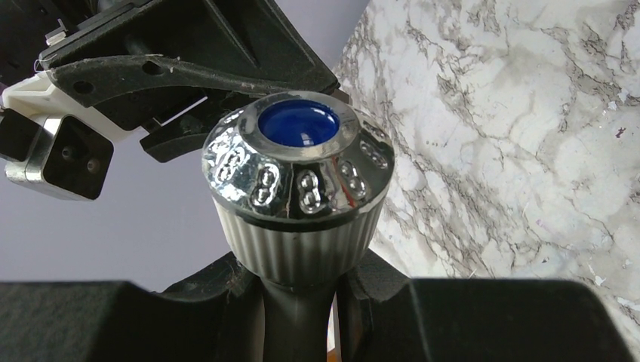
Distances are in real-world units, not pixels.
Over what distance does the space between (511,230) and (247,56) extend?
342 mm

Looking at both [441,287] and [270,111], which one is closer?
[441,287]

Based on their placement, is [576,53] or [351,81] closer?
[576,53]

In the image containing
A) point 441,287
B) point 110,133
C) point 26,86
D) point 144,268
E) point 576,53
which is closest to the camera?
point 441,287

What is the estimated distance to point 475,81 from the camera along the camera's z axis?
0.422m

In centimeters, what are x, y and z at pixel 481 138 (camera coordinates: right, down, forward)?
(19.8, -5.8, 40.6)

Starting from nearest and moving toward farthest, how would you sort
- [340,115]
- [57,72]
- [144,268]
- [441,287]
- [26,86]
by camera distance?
[441,287]
[340,115]
[57,72]
[26,86]
[144,268]

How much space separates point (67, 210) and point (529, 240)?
2.667 feet

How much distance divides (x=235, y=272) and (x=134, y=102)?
14.2 cm

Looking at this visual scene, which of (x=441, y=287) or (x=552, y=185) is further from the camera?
(x=552, y=185)

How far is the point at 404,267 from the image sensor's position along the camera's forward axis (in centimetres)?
50.8

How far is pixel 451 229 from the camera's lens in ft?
1.423

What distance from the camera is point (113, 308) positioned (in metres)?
0.034

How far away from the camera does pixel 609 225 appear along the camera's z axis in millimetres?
283

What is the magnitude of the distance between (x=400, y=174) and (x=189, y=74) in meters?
0.436

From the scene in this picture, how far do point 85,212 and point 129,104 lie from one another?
0.640 metres

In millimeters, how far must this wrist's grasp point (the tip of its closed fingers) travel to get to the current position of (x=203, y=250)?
656

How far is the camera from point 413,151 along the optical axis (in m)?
0.514

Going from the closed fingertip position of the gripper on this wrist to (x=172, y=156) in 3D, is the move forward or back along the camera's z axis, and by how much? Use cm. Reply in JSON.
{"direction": "forward", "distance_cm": 6.1}

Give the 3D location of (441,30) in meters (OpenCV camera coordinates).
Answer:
(0.177, -0.231, 0.485)

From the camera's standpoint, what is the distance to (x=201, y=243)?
742 millimetres

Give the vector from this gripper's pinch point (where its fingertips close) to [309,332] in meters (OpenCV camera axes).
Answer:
(0.004, 0.022, -0.059)

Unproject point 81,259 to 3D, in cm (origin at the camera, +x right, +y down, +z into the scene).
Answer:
(-49.0, 15.1, 65.4)

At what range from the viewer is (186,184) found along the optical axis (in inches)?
31.72

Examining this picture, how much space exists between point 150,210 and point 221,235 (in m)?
0.166

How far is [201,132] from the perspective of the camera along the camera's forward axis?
0.643 ft

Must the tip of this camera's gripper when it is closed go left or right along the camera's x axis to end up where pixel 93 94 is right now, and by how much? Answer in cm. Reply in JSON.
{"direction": "left", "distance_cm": 9.8}
